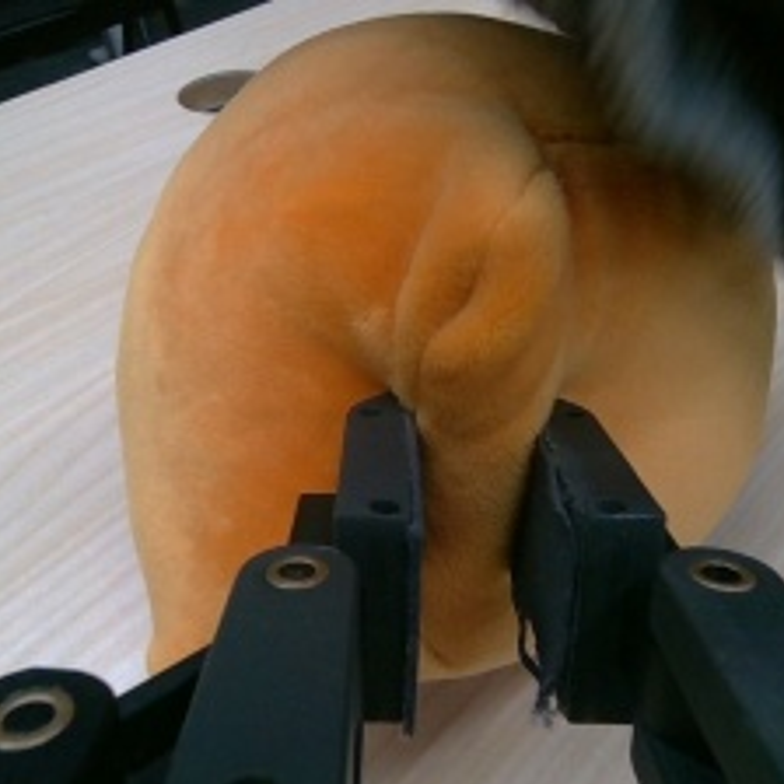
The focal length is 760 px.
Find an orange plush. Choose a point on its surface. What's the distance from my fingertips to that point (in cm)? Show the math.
Where the fingertips would meet: pixel (464, 470), depth ≈ 11.4 cm
Orange plush: pixel (421, 243), depth ≈ 9.1 cm
Forward = object depth - fingertip depth = 9.1 - 11.4 = -2.3 cm
Right of the fingertips ≈ -0.7 cm
Down from the fingertips ≈ -2.9 cm
Total distance = sqrt(forward^2 + right^2 + down^2) = sqrt((-2.3)^2 + (-0.7)^2 + (-2.9)^2) = 3.8 cm
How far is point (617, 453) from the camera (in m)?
0.089
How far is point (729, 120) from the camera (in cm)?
10.5
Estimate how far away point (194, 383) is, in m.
0.112
